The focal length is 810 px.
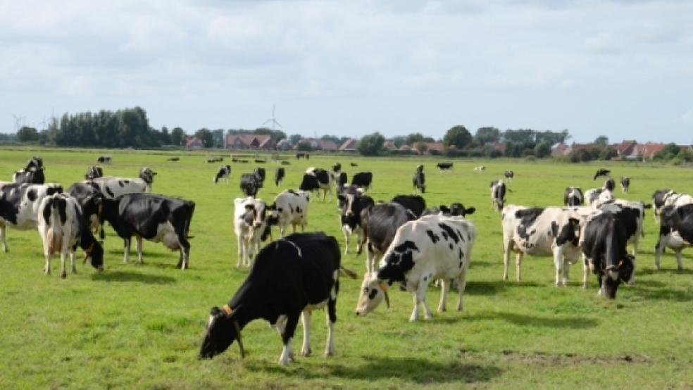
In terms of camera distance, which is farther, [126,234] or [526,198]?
[526,198]

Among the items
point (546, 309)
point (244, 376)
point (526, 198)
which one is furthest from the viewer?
point (526, 198)

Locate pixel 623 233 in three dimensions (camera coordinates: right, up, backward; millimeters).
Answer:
(5720, -792, -16781)

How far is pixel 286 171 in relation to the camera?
70000 millimetres

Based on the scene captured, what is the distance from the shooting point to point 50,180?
47094 millimetres

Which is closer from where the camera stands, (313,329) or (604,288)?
(313,329)

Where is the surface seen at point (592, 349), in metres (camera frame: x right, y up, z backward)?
(3.68, -2.31, -12.14)

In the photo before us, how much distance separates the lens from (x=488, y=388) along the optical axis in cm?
1012

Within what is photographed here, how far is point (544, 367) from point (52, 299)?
29.1 ft

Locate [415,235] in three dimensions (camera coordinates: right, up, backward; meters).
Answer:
(1.21, -0.70, -14.15)

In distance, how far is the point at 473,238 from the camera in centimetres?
1543

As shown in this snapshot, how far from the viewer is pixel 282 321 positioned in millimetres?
10789

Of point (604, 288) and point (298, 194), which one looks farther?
point (298, 194)

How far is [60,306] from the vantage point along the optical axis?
14141 mm

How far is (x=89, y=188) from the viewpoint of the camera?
24.3m

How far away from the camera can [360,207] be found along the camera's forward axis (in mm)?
21781

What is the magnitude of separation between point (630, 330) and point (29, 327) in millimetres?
9674

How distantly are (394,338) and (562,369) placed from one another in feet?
8.71

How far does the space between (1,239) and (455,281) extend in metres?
12.2

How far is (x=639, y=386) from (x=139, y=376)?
20.7 ft

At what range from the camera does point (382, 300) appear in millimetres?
13500

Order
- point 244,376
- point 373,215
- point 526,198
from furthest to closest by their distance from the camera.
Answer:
point 526,198
point 373,215
point 244,376

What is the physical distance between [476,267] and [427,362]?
9.27m
